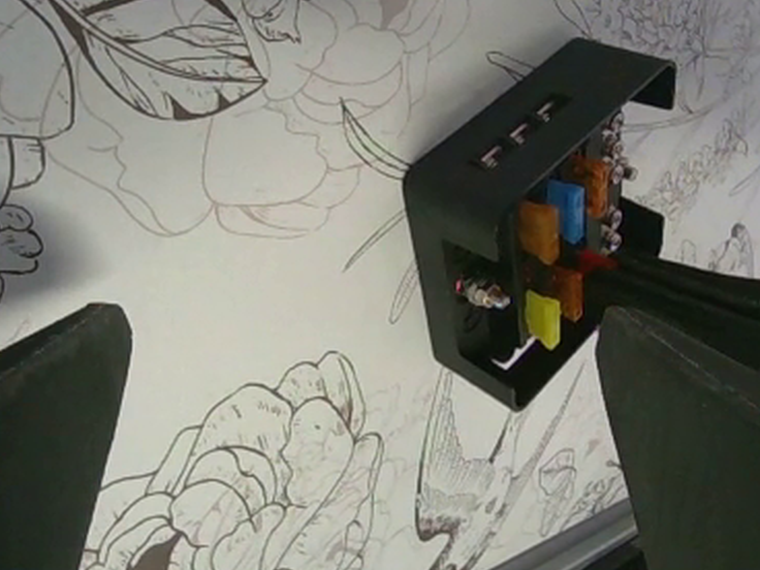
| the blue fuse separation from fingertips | 3.9 in |
